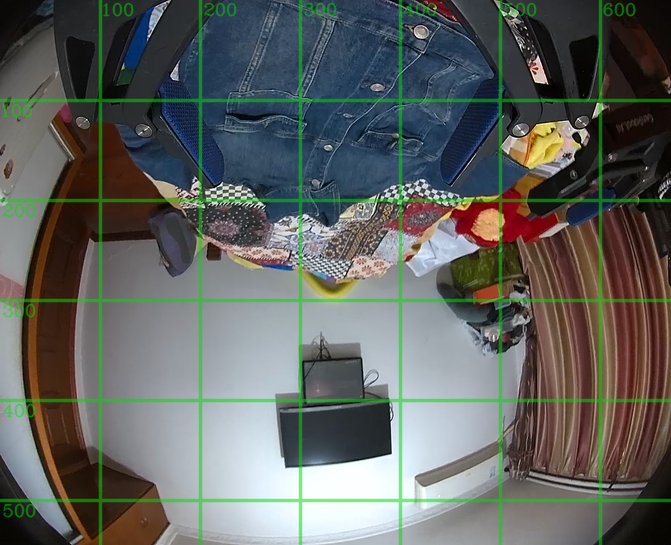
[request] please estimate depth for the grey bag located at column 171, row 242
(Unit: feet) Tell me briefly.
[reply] Approximately 5 feet.
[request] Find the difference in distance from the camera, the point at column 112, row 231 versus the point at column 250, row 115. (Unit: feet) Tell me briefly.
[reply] The point at column 112, row 231 sits 4 feet further back.
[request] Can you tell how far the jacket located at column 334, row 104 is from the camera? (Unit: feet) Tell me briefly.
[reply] Its depth is about 1 foot.
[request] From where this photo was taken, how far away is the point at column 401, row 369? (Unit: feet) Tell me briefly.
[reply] The point at column 401, row 369 sits about 6 feet away.
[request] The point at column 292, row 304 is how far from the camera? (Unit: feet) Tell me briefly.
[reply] It's about 6 feet away.
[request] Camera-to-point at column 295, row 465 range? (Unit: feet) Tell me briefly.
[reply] Around 4 feet.
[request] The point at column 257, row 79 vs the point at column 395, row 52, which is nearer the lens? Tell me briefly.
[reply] The point at column 395, row 52 is closer.
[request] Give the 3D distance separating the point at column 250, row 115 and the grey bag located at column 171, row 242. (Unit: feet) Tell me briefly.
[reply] I'd say 5 feet.
